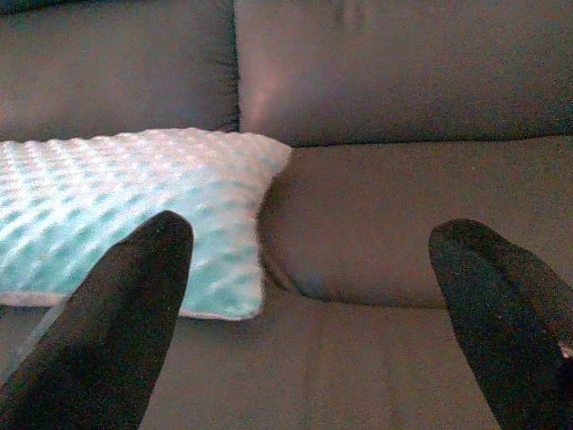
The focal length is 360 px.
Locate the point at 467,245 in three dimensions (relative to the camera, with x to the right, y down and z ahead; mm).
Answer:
(42, 7, 83)

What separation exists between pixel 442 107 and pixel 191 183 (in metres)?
0.417

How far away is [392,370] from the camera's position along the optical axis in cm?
23.9

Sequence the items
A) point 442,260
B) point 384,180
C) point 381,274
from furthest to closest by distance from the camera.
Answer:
point 384,180
point 381,274
point 442,260

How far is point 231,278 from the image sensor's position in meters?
0.250

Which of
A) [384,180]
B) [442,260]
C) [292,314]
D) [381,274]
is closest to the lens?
[442,260]

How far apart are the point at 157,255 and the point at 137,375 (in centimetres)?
2.3

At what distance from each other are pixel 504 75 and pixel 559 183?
18.8 centimetres

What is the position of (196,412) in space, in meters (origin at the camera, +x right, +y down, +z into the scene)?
(-0.055, 0.123, 0.223)

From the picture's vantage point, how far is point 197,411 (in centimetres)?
22.4

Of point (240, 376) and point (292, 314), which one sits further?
point (292, 314)

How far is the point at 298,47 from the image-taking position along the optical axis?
1.801 feet

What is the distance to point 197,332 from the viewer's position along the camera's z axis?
10.29 inches

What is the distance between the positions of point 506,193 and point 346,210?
0.185 meters

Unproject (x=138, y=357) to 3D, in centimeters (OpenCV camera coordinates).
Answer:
(-2.8, 2.7, 6.7)

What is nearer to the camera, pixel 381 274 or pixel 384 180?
pixel 381 274

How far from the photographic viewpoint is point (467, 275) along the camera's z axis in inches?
3.24

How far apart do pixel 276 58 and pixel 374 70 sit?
0.152m

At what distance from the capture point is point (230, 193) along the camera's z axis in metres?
0.286

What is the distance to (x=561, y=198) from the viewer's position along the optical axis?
394 millimetres

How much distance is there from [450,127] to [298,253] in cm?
34.8

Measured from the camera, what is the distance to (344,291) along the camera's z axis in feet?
1.069

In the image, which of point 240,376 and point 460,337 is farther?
point 240,376
